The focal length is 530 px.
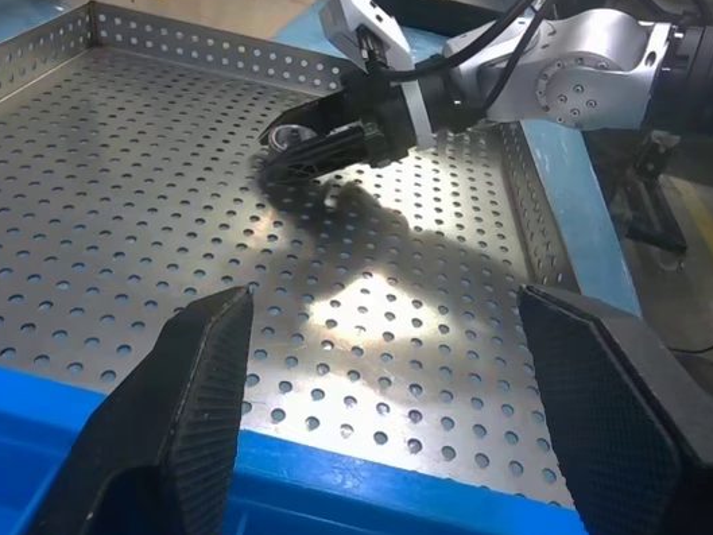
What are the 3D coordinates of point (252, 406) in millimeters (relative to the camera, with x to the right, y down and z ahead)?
(-44, 59, 223)

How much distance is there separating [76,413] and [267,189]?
23.4cm

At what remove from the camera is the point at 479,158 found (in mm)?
451

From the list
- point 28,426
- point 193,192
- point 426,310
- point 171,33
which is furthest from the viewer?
point 171,33

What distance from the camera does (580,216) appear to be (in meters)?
0.414

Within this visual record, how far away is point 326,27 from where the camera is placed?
301mm

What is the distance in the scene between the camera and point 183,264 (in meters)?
0.279

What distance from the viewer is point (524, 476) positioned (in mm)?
225

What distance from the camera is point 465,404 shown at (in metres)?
0.246

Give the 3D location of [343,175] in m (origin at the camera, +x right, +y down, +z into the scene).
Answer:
(-0.010, -0.067, 0.385)

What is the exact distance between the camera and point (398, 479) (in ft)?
0.471

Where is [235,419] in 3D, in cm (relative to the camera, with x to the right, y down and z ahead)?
(-2.0, 2.6, 8.8)

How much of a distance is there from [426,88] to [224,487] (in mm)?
289

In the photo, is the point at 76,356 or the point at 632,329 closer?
the point at 632,329

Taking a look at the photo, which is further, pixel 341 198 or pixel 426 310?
pixel 341 198

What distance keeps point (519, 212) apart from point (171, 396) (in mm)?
350

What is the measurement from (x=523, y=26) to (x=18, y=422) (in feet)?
1.084

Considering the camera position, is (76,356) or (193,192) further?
(193,192)

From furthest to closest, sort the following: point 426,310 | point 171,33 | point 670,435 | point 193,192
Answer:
1. point 171,33
2. point 193,192
3. point 426,310
4. point 670,435

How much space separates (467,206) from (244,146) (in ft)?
0.561

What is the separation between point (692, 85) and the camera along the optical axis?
29.5 cm

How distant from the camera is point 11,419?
0.136 metres

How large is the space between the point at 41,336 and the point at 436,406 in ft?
0.587
